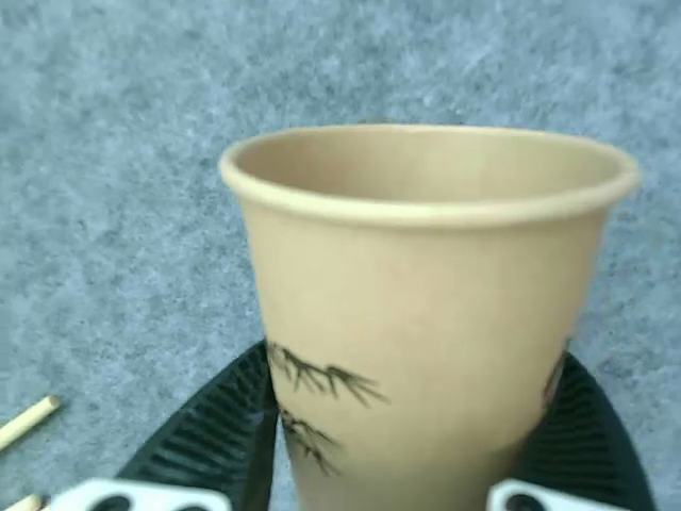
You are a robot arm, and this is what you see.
Compute the depth of the spot at pixel (x=120, y=376) in camera coordinates.
Options: 82 mm | 145 mm
145 mm
At what distance from the camera does the spot at pixel (x=605, y=449) appear?
Options: 82 mm | 157 mm
82 mm
What's the as-the-crow-flies distance from the spot at pixel (x=386, y=84) to the spot at pixel (x=605, y=449)?
Options: 92 mm | 47 mm | 182 mm | 360 mm
92 mm
What distance is the spot at pixel (x=386, y=84) from the camera at?
Options: 29 mm | 121 mm | 247 mm | 59 mm
121 mm
Does the gap between the lens and the spot at pixel (x=258, y=26) exceed 70 mm?
Options: Yes | No
Yes
camera to the spot at pixel (x=131, y=180) distance pls
Options: 496 mm | 129 mm | 253 mm | 66 mm
129 mm
Could you estimate how far the spot at pixel (x=181, y=93) is from the camera?
Options: 123 mm | 78 mm
123 mm
Depth reading at the spot at pixel (x=126, y=247)?
Options: 134 mm | 67 mm | 94 mm
134 mm
